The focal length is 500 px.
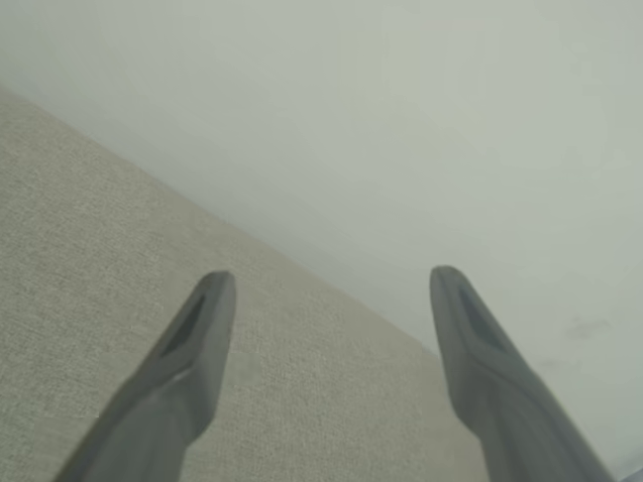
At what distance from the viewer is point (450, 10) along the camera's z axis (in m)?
0.556

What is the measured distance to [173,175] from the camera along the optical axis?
628 millimetres

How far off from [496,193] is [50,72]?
1.865 ft

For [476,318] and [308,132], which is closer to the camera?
[476,318]

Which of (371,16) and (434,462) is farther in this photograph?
(371,16)

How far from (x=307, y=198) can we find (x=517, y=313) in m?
0.411

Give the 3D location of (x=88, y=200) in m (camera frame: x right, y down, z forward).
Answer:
(-0.156, -0.028, 0.340)

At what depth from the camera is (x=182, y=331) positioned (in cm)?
9.1

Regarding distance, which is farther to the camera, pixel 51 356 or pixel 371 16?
pixel 371 16

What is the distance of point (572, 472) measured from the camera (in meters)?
0.059

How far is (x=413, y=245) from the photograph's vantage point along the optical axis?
2.342 feet

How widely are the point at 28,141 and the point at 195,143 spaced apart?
0.896 ft

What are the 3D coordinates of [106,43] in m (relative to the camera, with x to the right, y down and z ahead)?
(-0.232, -0.214, 0.547)

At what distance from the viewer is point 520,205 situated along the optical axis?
0.693 metres

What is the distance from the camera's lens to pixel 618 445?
3.365 feet

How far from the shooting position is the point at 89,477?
0.209ft

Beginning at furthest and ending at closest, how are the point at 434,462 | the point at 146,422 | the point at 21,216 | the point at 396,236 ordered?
the point at 396,236
the point at 434,462
the point at 21,216
the point at 146,422

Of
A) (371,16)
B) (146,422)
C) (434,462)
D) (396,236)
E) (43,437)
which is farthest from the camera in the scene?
(396,236)

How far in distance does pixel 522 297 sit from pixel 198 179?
1.746ft

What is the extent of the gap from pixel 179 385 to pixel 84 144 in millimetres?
372

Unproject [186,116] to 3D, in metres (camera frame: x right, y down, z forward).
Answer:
(-0.158, -0.147, 0.593)

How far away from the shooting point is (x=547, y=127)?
63.7cm

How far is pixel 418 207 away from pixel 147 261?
1.419ft
